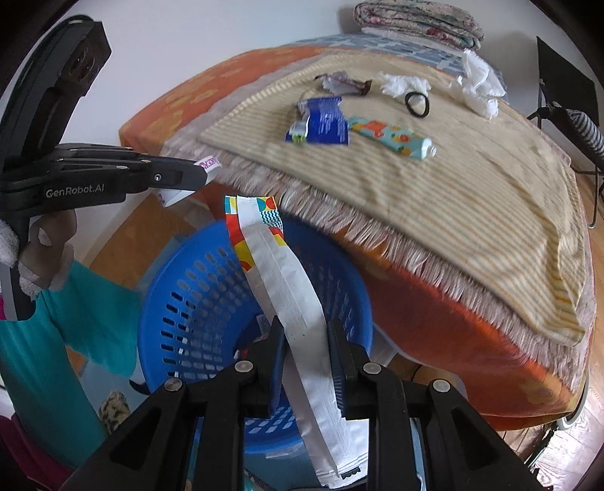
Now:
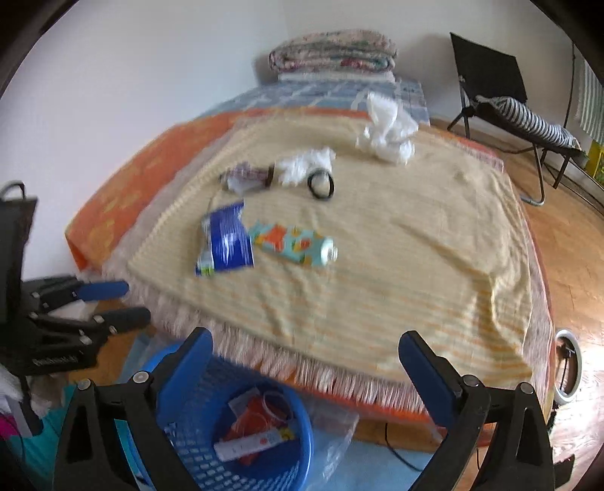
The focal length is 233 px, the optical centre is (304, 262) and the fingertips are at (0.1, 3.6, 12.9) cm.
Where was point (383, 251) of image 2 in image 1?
[472, 170]
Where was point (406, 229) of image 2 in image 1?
[490, 163]
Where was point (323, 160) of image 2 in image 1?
[421, 86]
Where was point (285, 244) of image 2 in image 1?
[385, 134]
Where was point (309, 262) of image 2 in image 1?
[408, 152]
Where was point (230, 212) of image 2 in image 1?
[328, 99]
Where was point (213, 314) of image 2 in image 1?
[300, 175]
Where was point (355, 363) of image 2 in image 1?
[448, 250]
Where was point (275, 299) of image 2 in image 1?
[370, 174]
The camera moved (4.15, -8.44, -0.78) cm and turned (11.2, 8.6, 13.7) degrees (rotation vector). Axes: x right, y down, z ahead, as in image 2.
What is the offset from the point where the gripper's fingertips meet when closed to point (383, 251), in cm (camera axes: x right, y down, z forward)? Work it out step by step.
Same point in image 1: (472, 170)
Lens distortion: too large to triangulate
Estimated depth: about 23.8 cm
Right of the camera: about 8.5 cm
Down from the camera: about -1.2 cm
From the fingertips = (right, down, depth) - fingertips = (8.5, -1.2, 23.8) - (0.1, 3.6, 12.9) = (8.4, -4.8, 10.9) cm
Is that point where the fingertips would close? no
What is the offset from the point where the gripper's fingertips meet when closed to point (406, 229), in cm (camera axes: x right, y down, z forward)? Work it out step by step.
Same point in image 1: (490, 163)
Lens distortion: too large to triangulate
Estimated depth: about 25.3 cm
Right of the camera: about 12.0 cm
Down from the camera: about -3.9 cm
From the fingertips = (right, down, depth) - fingertips = (12.0, -3.9, 25.3) - (0.1, 3.6, 12.9) = (11.9, -7.5, 12.4) cm
Is that point where the fingertips would close? no
